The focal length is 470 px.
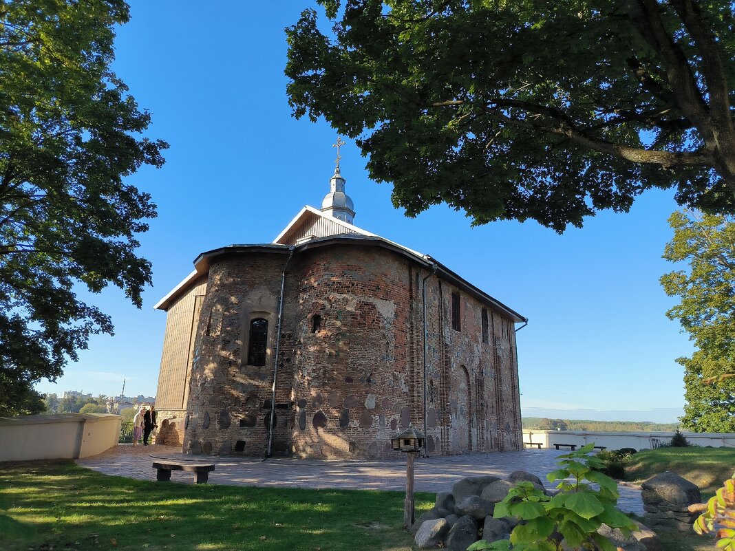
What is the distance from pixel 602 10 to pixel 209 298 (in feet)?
52.9

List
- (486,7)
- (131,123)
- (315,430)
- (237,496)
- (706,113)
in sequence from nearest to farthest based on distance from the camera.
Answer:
(706,113) < (486,7) < (237,496) < (131,123) < (315,430)

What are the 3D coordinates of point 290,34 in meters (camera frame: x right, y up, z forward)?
(-1.26, 3.97, 7.81)

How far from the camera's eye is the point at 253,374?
17.0 meters

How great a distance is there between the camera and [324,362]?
625 inches

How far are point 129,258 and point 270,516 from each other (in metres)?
8.59

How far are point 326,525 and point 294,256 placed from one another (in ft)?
40.6

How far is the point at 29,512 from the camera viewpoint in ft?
23.5

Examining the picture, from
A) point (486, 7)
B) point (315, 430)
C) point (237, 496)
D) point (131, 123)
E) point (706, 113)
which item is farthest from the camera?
point (315, 430)

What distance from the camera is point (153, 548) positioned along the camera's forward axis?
5617 millimetres

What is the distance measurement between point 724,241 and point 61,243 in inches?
1176

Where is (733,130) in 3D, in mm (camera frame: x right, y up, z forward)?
(4270, 1695, 5531)

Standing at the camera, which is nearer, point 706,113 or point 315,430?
point 706,113

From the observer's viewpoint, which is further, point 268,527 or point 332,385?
point 332,385

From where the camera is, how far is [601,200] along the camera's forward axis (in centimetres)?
943

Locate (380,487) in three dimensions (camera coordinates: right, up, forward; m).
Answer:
(0.28, -4.45, 9.95)

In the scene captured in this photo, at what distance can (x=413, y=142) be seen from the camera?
26.4ft

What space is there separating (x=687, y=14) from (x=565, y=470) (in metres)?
5.29

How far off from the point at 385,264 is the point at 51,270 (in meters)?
10.6

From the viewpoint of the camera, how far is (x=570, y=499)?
9.78 ft

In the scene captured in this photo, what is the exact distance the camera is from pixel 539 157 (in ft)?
29.3

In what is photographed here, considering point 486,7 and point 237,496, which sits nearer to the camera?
point 486,7

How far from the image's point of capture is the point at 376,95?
790cm
